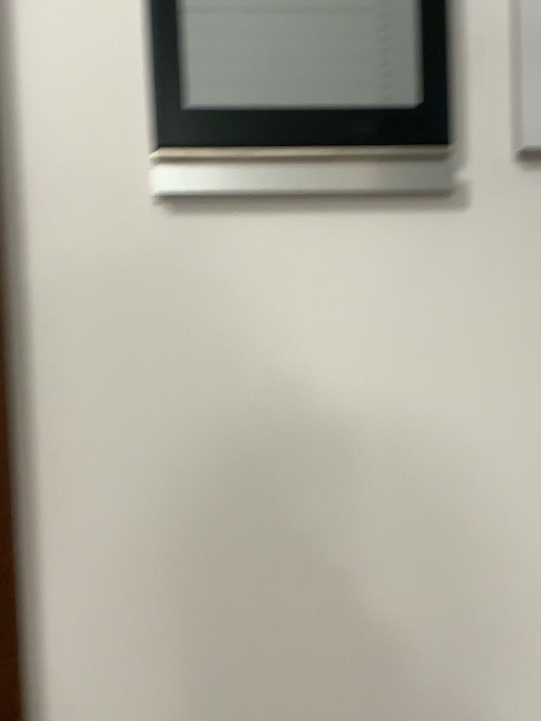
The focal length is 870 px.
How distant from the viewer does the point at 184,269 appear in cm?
61

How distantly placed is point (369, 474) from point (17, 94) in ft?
1.17

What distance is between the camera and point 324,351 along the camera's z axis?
0.62 m

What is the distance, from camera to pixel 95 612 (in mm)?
617

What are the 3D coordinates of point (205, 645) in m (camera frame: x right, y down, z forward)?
(-0.05, 0.20, 0.63)

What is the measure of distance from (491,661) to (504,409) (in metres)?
0.19

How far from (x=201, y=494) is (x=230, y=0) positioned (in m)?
0.34

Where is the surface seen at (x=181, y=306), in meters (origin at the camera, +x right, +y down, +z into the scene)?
(-0.06, -0.04, 0.61)

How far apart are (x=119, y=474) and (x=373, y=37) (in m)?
0.35

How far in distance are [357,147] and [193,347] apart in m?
0.18

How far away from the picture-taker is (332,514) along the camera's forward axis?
63cm

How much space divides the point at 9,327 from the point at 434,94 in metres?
0.33

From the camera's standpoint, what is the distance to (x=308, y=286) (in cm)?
62

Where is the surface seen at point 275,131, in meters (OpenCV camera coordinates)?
(0.00, -0.16, 0.60)

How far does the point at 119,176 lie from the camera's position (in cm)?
60

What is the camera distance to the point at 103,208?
0.60 metres

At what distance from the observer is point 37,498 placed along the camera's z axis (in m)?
0.61

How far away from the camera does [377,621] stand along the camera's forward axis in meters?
0.64
